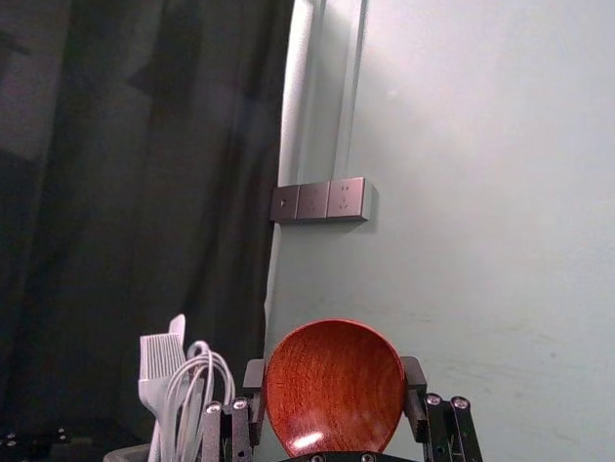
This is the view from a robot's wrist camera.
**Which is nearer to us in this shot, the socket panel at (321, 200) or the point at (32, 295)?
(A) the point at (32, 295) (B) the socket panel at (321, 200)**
(A) the point at (32, 295)

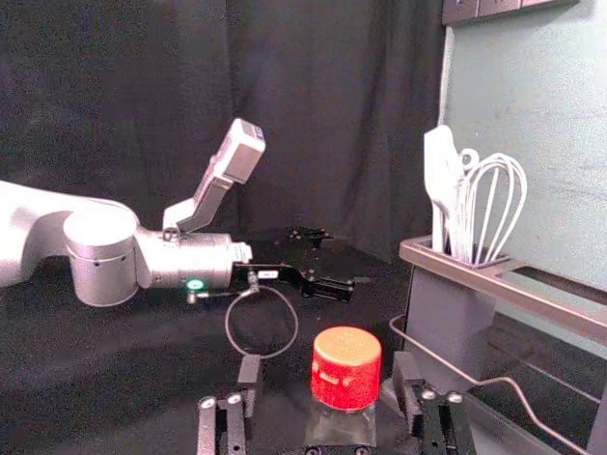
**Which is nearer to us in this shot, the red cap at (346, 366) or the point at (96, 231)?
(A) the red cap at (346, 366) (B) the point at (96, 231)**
(A) the red cap at (346, 366)

